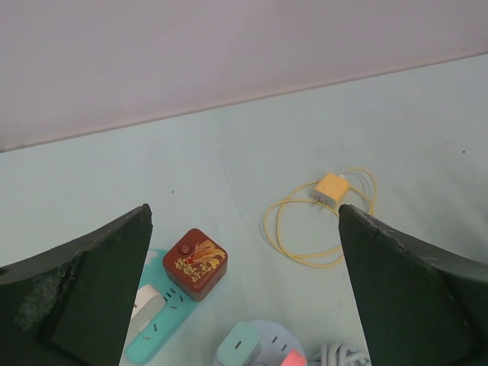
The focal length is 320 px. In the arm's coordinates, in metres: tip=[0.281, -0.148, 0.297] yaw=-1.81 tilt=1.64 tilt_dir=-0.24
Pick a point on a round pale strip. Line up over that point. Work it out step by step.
Round pale strip: at (262, 349)
Where the gripper would land: (260, 352)
Offset right in the picture ≈ 0.001 m
Offset up in the picture ≈ 0.009 m
Picture right, in the arm's axes = (cos(yaw), sin(yaw)) = (cos(-1.81), sin(-1.81)) = (-0.237, -0.972)
Picture up, in the arm's axes = (-sin(yaw), cos(yaw)) = (0.972, -0.237)
Move = offset right × picture right + offset up × picture up = 0.001 × (-0.237, -0.972) + 0.009 × (0.972, -0.237) = (0.009, -0.003) m
Target = tip + move = (0.281, -0.148) + (0.009, -0.003) = (0.290, -0.151) m
Distance to move = √(0.009² + (-0.003)²) = 0.009 m
Already lined up (within 0.02 m)? 0.009 < 0.02, so yes
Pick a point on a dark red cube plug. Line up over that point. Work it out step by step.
Dark red cube plug: at (196, 263)
Where the gripper would land: (260, 352)
Offset right in the picture ≈ -0.067 m
Offset up in the picture ≈ 0.079 m
Picture right, in the arm's axes = (cos(yaw), sin(yaw)) = (cos(-1.81), sin(-1.81)) = (-0.237, -0.972)
Picture up, in the arm's axes = (-sin(yaw), cos(yaw)) = (0.972, -0.237)
Move = offset right × picture right + offset up × picture up = -0.067 × (-0.237, -0.972) + 0.079 × (0.972, -0.237) = (0.093, 0.046) m
Target = tip + move = (0.281, -0.148) + (0.093, 0.046) = (0.374, -0.102) m
Distance to move = √(0.093² + 0.046²) = 0.104 m
Already lined up (within 0.02 m)? 0.104 ≥ 0.02, so no
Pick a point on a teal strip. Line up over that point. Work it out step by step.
Teal strip: at (152, 336)
Where the gripper would land: (260, 352)
Offset right in the picture ≈ -0.122 m
Offset up in the picture ≈ 0.024 m
Picture right, in the arm's axes = (cos(yaw), sin(yaw)) = (cos(-1.81), sin(-1.81)) = (-0.237, -0.972)
Picture up, in the arm's axes = (-sin(yaw), cos(yaw)) = (0.972, -0.237)
Move = offset right × picture right + offset up × picture up = -0.122 × (-0.237, -0.972) + 0.024 × (0.972, -0.237) = (0.052, 0.113) m
Target = tip + move = (0.281, -0.148) + (0.052, 0.113) = (0.333, -0.035) m
Distance to move = √(0.052² + 0.113²) = 0.124 m
Already lined up (within 0.02 m)? 0.124 ≥ 0.02, so no
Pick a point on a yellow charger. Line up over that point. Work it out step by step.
Yellow charger: at (330, 191)
Where the gripper would land: (260, 352)
Offset right in the picture ≈ 0.110 m
Offset up in the picture ≈ 0.222 m
Picture right, in the arm's axes = (cos(yaw), sin(yaw)) = (cos(-1.81), sin(-1.81)) = (-0.237, -0.972)
Picture up, in the arm's axes = (-sin(yaw), cos(yaw)) = (0.972, -0.237)
Move = offset right × picture right + offset up × picture up = 0.110 × (-0.237, -0.972) + 0.222 × (0.972, -0.237) = (0.190, -0.160) m
Target = tip + move = (0.281, -0.148) + (0.190, -0.160) = (0.471, -0.308) m
Distance to move = √(0.190² + (-0.160)²) = 0.248 m
Already lined up (within 0.02 m)? 0.248 ≥ 0.02, so no
